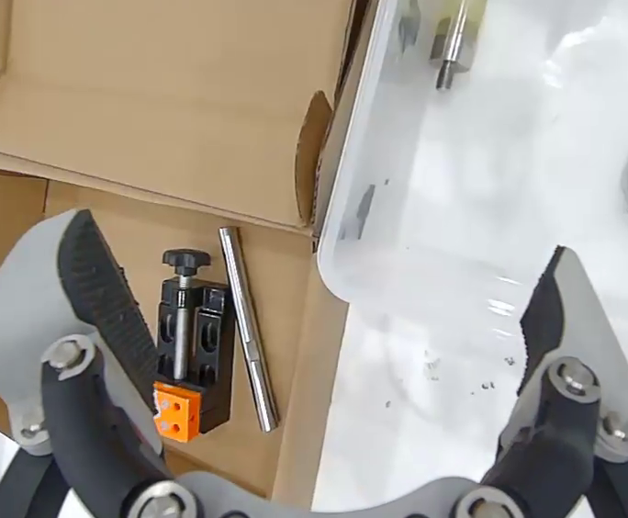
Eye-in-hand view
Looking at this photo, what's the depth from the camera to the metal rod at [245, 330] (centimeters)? Looks like 32.0 cm.
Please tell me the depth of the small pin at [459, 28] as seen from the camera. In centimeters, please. It's roughly 23.7 cm from the lens.
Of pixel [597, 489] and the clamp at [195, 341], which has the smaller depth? Pixel [597, 489] is in front.
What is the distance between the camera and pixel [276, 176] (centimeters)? Approximately 24.6 cm.
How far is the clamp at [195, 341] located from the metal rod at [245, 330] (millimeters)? They're about 43 mm apart.
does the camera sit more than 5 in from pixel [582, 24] Yes.
